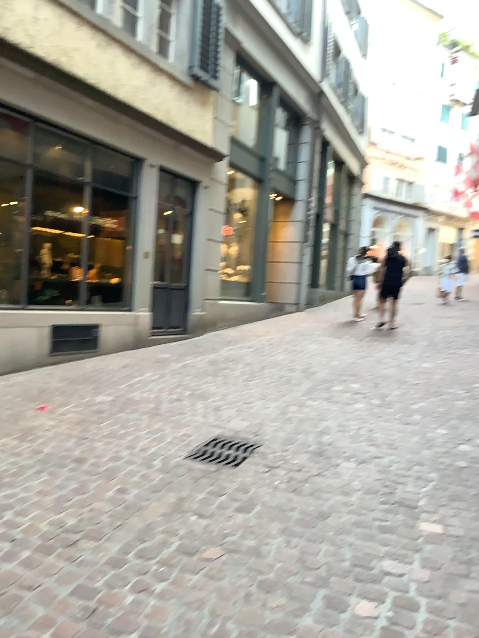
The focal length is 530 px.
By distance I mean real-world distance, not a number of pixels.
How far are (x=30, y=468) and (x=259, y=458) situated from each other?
4.47 feet

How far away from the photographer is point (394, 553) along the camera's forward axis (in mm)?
2314

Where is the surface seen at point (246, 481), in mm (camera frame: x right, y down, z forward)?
(48, 959, 3014)

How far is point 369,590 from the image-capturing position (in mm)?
2051

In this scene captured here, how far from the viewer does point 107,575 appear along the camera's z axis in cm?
212

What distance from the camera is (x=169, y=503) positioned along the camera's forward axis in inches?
107

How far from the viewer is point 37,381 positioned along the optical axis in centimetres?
491

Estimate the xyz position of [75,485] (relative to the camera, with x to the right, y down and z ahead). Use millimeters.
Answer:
(-885, 942, 2875)

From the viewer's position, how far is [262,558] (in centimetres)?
225

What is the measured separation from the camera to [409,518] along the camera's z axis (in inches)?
104

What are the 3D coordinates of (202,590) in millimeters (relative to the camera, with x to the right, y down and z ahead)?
(-139, 1065, 2029)

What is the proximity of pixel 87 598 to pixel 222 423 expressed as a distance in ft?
6.89

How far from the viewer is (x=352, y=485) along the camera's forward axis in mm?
2982

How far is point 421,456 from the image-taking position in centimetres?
349

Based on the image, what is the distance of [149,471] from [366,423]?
5.92ft
